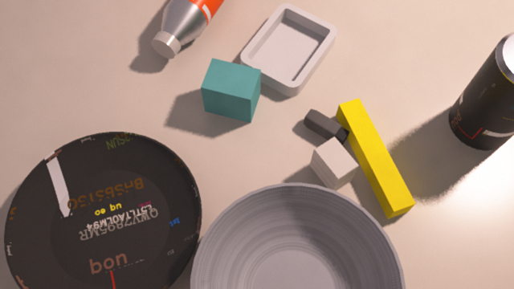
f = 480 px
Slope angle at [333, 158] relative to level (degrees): 0
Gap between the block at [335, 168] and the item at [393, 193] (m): 0.016
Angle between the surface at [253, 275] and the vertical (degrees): 83
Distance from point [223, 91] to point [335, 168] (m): 0.134
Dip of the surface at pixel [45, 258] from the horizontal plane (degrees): 30
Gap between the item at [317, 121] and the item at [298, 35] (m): 0.029
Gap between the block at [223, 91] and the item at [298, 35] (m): 0.014
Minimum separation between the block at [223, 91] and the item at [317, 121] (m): 0.055
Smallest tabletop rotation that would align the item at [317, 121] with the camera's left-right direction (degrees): 35
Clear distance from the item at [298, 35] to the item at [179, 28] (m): 0.053
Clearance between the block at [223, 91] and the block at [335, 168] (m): 0.079
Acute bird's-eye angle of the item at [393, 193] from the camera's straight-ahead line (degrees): 21
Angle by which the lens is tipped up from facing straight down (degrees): 26
